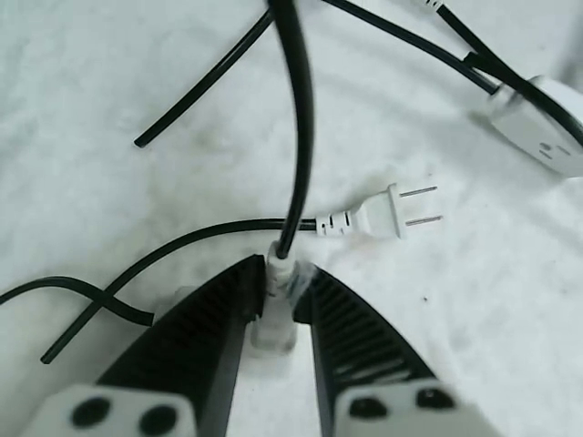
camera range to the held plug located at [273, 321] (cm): 13.7
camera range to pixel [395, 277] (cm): 18.0
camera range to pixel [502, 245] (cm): 18.5
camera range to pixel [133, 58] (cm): 22.5
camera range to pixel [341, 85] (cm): 21.6
